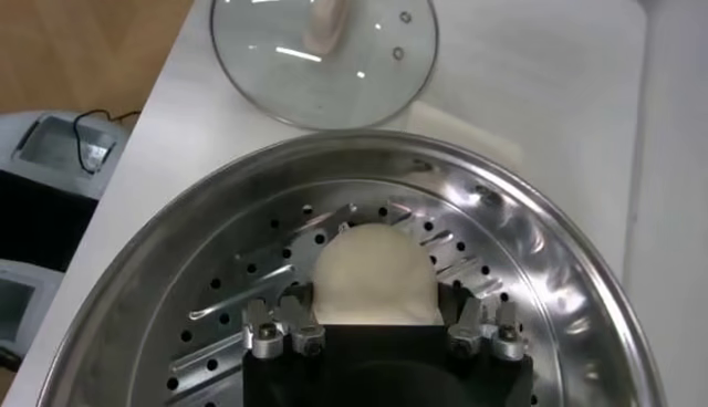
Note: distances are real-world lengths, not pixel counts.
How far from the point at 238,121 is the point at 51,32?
1265 mm

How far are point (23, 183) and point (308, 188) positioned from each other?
31.71 inches

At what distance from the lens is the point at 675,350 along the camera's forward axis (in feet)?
1.348

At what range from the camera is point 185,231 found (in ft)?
0.657

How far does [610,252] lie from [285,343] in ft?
1.458

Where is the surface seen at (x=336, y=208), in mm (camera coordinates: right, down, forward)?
(-15, 2, 260)

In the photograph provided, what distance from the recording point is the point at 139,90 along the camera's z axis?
3.900 feet

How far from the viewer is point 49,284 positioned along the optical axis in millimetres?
790

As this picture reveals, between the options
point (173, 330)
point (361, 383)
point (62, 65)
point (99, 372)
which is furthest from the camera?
point (62, 65)

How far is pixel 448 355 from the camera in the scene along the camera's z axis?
0.149 metres

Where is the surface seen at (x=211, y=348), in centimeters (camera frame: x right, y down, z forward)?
(-9.4, 9.2, 23.2)

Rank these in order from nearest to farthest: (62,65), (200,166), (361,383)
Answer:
(361,383) < (200,166) < (62,65)

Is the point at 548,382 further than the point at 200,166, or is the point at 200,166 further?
the point at 200,166

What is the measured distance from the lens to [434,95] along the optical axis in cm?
45.2

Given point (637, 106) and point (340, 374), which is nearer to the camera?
point (340, 374)

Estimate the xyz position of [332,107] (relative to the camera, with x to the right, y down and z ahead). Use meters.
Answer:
(-0.030, -0.115, 0.429)

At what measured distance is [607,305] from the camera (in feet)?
0.637

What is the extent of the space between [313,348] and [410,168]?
128 millimetres

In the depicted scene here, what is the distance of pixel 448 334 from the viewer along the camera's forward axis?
0.506 ft

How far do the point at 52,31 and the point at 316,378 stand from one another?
1.593 m

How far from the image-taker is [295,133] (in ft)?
1.384

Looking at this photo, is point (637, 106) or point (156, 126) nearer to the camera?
point (156, 126)

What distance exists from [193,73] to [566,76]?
0.481 meters
